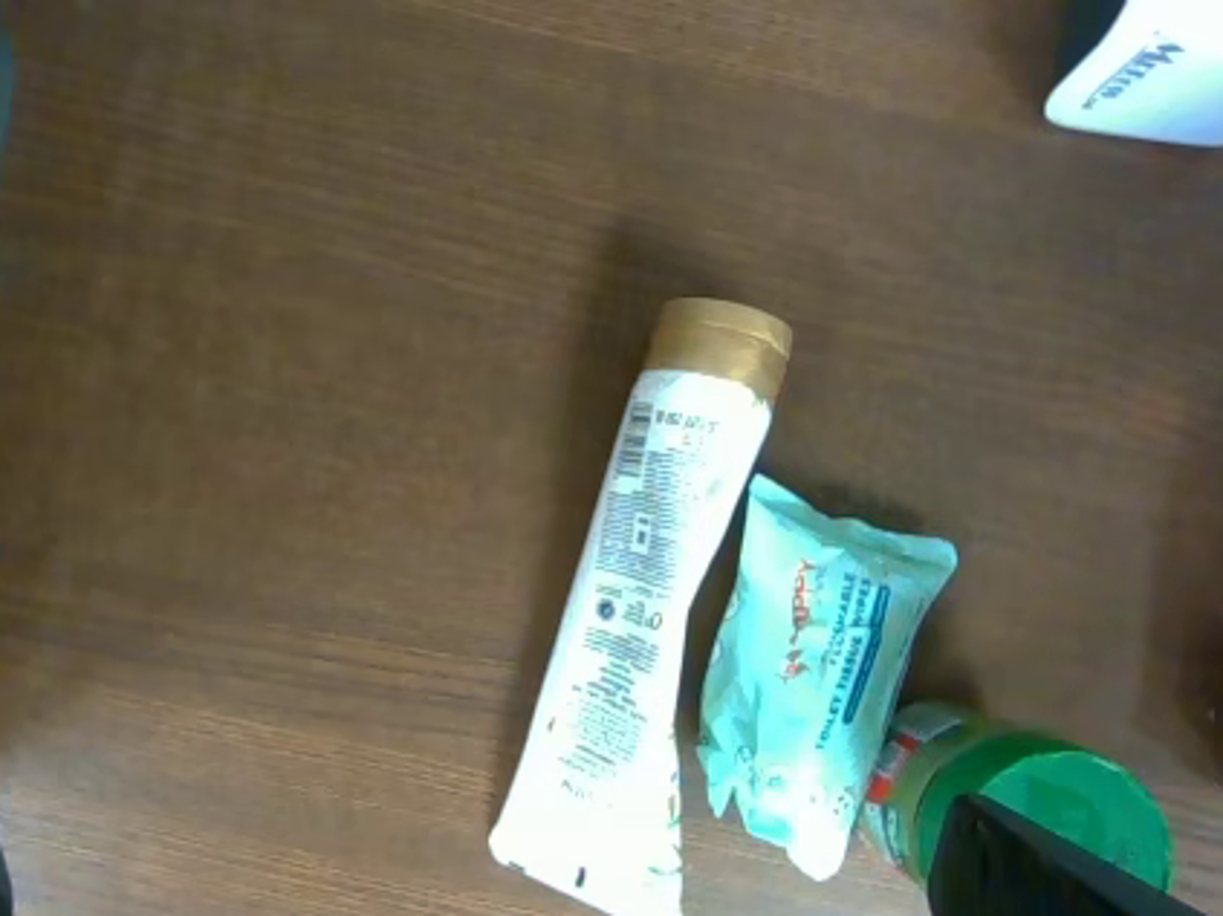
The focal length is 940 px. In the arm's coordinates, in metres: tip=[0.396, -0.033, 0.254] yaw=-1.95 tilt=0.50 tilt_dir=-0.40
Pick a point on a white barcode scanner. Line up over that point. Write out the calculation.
White barcode scanner: at (1198, 70)
Where the gripper would land: (464, 639)
Error right in the picture ≈ 0.250 m
Error up in the picture ≈ 0.201 m
Picture right, in the arm's axes = (cos(yaw), sin(yaw)) = (cos(-1.95), sin(-1.95)) = (-0.370, -0.929)
Picture up, in the arm's axes = (-sin(yaw), cos(yaw)) = (0.929, -0.370)
Move = error right × picture right + error up × picture up = 0.250 × (-0.370, -0.929) + 0.201 × (0.929, -0.370) = (0.094, -0.307) m
Target = tip + move = (0.396, -0.033) + (0.094, -0.307) = (0.490, -0.340) m
Distance to move = √(0.094² + (-0.307)²) = 0.321 m
Lined up before moving (within 0.02 m)? 0.321 ≥ 0.02, so no
